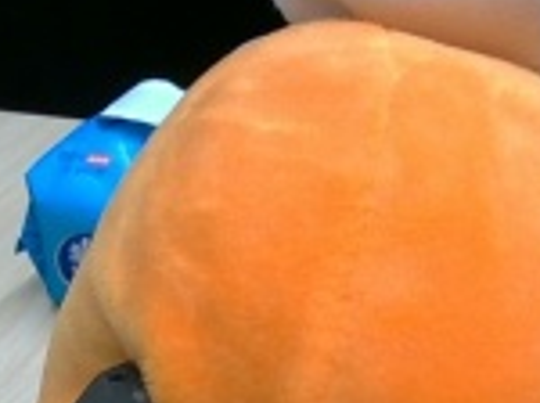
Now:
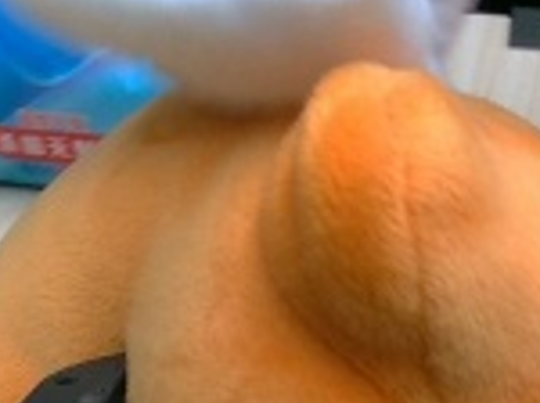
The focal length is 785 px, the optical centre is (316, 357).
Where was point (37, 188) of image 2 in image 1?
hidden
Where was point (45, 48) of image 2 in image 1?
hidden
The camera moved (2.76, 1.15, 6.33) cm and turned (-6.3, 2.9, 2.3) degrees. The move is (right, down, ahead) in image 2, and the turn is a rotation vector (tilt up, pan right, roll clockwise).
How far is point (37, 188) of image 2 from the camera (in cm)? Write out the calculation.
Same point in image 1: hidden, so can't triangulate
Depth by eye ≈ 29.7 cm
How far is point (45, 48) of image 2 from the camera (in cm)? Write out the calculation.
Same point in image 1: hidden, so can't triangulate
Depth by eye ≈ 25.5 cm
